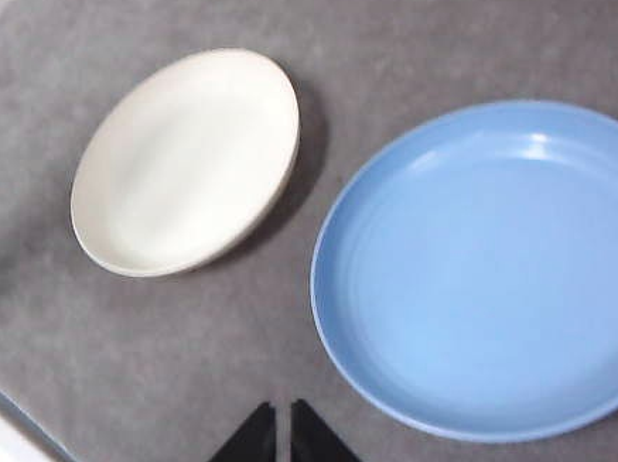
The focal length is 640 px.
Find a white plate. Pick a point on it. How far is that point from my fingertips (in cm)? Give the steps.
Where the fingertips would meet: pixel (285, 423), depth ≈ 12.3 cm
White plate: pixel (185, 158), depth ≈ 50.7 cm
Ahead = object depth - fingertip depth = 50.7 - 12.3 = 38.4 cm
Right of the fingertips ≈ -7.6 cm
Down from the fingertips ≈ -11.9 cm
Distance = sqrt(ahead^2 + right^2 + down^2) = sqrt(38.4^2 + (-7.6)^2 + (-11.9)^2) = 40.9 cm
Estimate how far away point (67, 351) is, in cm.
47.5
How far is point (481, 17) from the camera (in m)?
0.44
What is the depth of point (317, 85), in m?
0.48
